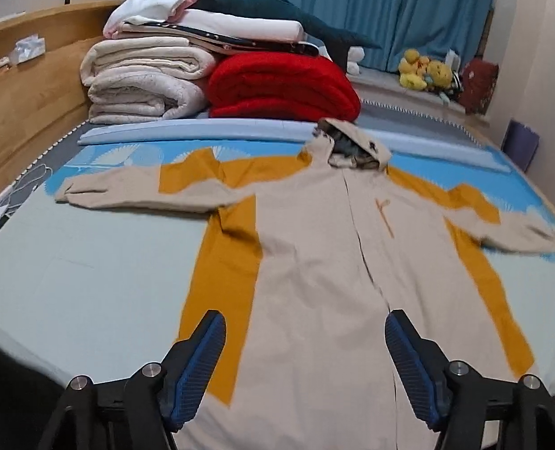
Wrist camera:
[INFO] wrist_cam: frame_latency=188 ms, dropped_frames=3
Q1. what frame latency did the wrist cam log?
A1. The logged frame latency is 188 ms.

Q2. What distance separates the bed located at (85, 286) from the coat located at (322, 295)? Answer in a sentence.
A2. From the bed located at (85, 286) to the coat located at (322, 295) it is 41.1cm.

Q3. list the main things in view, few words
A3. bed, long beige and mustard garment, folded blankets, plush toys, blue curtain

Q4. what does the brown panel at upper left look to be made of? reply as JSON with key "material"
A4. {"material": "wood"}

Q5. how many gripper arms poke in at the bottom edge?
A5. two

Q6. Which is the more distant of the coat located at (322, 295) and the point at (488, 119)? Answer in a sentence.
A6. Out of the coat located at (322, 295) and the point at (488, 119), the one further from the camera is the point at (488, 119).

